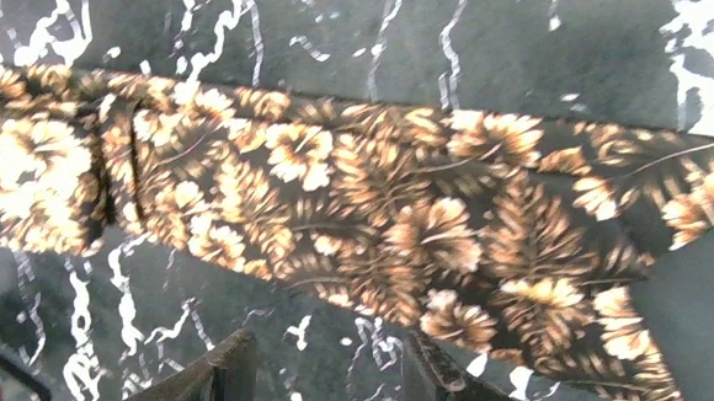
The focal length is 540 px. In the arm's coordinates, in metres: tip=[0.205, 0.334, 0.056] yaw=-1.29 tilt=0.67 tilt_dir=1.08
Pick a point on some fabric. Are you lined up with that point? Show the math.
Fabric: pixel (470, 224)
Going straight down, the gripper lands at: (377, 297)
Gap right in the image ≈ 0.028 m
Gap up in the image ≈ 0.029 m
Image right, in the arm's axes = (cos(yaw), sin(yaw)) = (cos(-1.29), sin(-1.29)) = (0.277, -0.961)
Image up, in the arm's axes = (-sin(yaw), cos(yaw)) = (0.961, 0.277)
Move = gap right × image right + gap up × image up = 0.028 × (0.277, -0.961) + 0.029 × (0.961, 0.277) = (0.036, -0.019) m
New position = tip + move = (0.205, 0.334) + (0.036, -0.019) = (0.241, 0.315) m
Length of the move = √(0.036² + (-0.019)²) = 0.041 m
Lined up (within 0.02 m)? 0.041 ≥ 0.02, so no
